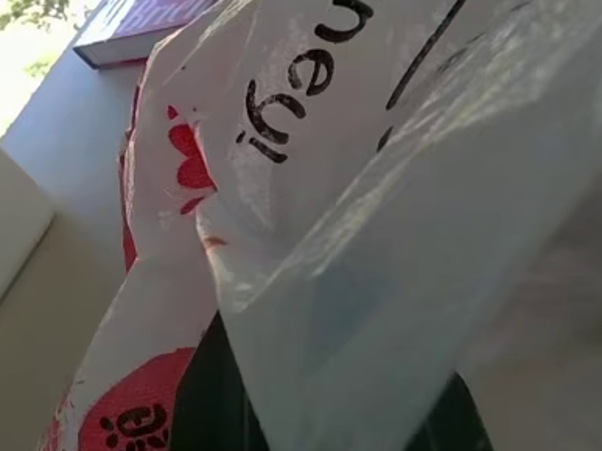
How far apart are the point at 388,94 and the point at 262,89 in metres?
0.024

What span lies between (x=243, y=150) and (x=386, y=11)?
0.035m

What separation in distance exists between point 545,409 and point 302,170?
0.163 metres

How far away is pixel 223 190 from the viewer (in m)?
0.108

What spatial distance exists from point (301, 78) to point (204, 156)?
0.077ft

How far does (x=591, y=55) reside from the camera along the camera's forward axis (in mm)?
84

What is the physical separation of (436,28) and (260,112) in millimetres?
33

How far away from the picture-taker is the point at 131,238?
0.136 m

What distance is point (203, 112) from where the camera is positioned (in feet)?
0.400

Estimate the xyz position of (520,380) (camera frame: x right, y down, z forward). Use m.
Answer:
(0.079, 0.057, 0.232)

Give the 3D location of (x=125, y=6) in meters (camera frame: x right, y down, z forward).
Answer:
(-0.164, -0.205, 0.549)

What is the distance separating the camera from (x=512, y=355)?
23.9 centimetres

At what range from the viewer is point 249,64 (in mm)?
117

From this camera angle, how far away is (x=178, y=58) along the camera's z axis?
5.27 inches

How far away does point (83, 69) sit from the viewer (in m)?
0.608

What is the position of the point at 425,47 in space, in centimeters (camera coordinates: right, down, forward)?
(2.0, -2.9, 10.2)

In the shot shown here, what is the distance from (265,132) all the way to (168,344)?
4.3cm

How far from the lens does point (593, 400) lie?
0.712ft
